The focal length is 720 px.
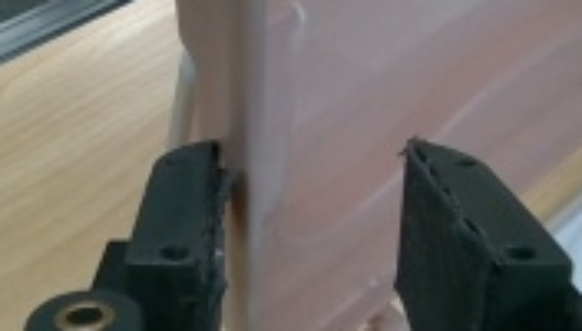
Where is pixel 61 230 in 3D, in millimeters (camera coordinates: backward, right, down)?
(-333, -109, 31)

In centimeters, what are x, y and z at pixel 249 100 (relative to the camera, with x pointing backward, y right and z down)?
(-9.5, -0.6, -0.9)

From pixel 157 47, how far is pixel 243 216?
13.08 inches

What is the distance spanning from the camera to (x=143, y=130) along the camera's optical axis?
1.249 feet

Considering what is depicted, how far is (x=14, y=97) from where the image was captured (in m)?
0.385

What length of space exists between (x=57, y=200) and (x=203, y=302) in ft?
0.950

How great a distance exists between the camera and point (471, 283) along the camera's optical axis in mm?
78

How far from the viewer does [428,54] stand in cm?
18.5

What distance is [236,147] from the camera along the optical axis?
10.2 centimetres

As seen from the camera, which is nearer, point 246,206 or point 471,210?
point 471,210

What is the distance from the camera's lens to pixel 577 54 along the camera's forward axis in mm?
230

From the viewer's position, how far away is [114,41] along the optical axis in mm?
425

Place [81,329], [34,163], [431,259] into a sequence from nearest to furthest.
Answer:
[81,329] → [431,259] → [34,163]

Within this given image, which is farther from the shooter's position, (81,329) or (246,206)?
(246,206)

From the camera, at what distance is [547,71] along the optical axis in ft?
0.727

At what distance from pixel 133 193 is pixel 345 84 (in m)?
0.207

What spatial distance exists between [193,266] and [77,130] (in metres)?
0.320

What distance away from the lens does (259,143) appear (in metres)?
0.100

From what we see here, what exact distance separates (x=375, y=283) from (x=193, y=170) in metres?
0.097

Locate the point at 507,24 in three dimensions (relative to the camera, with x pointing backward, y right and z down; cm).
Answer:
(-20.5, 6.0, -3.9)

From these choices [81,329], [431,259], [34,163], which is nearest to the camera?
[81,329]

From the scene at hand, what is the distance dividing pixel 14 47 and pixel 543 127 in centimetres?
120.1
